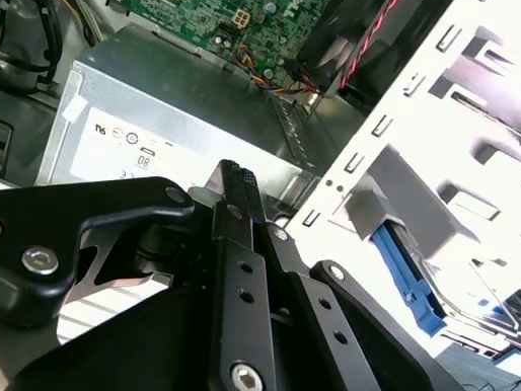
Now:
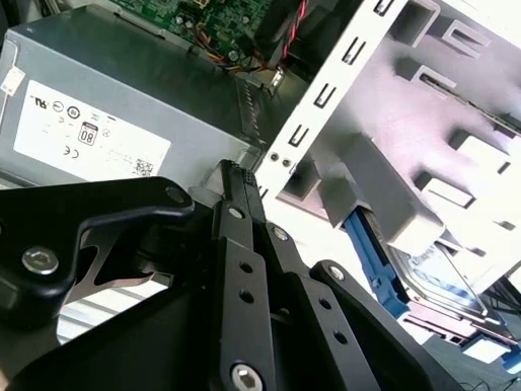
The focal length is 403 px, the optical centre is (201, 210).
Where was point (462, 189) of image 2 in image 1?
[488, 203]
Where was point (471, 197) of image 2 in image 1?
[496, 209]
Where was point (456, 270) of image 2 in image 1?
[485, 284]
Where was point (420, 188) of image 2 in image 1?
[446, 202]
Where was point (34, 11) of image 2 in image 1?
[74, 30]
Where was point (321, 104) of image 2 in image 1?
[378, 134]
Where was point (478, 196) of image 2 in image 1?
[503, 208]
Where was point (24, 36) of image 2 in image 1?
[89, 66]
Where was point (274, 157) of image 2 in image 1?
[328, 183]
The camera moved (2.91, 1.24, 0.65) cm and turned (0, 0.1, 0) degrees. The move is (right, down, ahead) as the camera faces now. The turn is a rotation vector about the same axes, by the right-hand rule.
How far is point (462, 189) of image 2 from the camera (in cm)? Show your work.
Match in image 1: (488, 203)
Lens distortion: small
Without the rotation = (488, 203) rotated by (0, -0.1, 0) degrees = (487, 203)
Disparity in x = 487 - 462 = 25 px
Pixels from centre = 487 - 201 = 286 px
Depth = (focal length · move right - pixels from centre · move ahead) / disparity = (403 · 2.91 - 286 · 0.65) / 25 = (1172.73 - 185.9) / 25 = 986.83 / 25 = 39.5 cm
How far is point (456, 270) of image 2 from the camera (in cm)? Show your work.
Match in image 1: (485, 284)
Lens distortion: small
Without the rotation = (485, 284) rotated by (0, -0.1, 0) degrees = (484, 284)
Disparity in x = 484 - 456 = 28 px
Pixels from centre = 484 - 201 = 283 px
Depth = (focal length · move right - pixels from centre · move ahead) / disparity = (403 · 2.91 - 283 · 0.65) / 28 = (1172.73 - 183.95) / 28 = 988.78 / 28 = 35.3 cm
